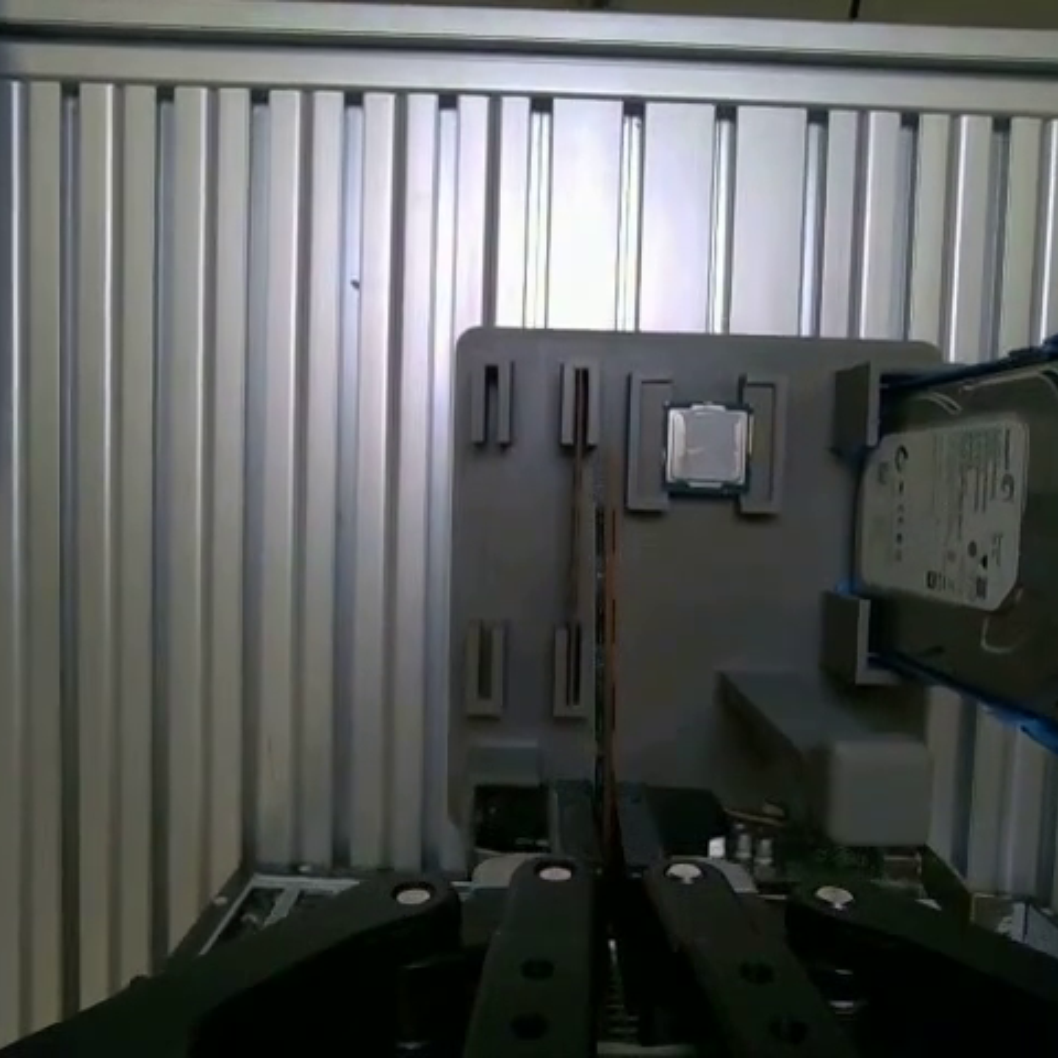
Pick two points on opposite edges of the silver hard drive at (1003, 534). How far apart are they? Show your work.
True size ≈ 10.3 cm
Endpoints: (993, 702), (1014, 364)
Size in the image = √((1014 − 993)² + (702 − 364)²) = 339 px
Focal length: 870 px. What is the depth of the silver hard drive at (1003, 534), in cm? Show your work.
Depth = focal length × true size ÷ size in the image = 870 × 10.3 ÷ 339 = 26.4 cm
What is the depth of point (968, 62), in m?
0.363
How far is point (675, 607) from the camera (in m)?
0.369
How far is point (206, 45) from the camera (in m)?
0.359
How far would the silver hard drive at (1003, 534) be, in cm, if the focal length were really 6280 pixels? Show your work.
Depth = focal length × true size ÷ size in the image = 6280 × 10.3 ÷ 339 = 190.8 cm
